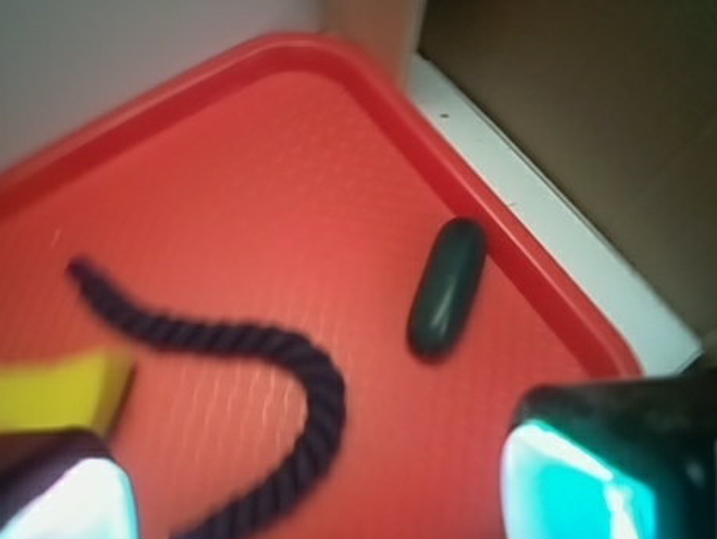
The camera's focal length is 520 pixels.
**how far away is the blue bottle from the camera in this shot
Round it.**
I don't see a blue bottle.

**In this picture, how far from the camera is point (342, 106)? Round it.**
33 cm

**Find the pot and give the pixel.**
The camera can't see the pot from here.

